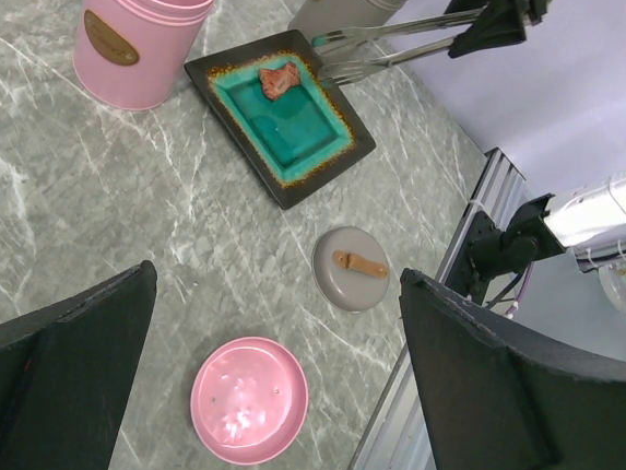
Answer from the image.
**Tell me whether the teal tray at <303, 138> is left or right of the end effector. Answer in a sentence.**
To reach the teal tray at <303, 138>, the hand has to go right.

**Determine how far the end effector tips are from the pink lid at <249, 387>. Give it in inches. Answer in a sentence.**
The distance from the fingertips to the pink lid at <249, 387> is 12.1 inches.

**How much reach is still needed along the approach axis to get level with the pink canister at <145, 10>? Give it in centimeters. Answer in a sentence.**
Measured along the approach axis, the fingertips are short of the pink canister at <145, 10> by 26.7 centimeters.

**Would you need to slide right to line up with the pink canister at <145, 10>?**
no

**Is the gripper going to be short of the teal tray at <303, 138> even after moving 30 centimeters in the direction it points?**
yes

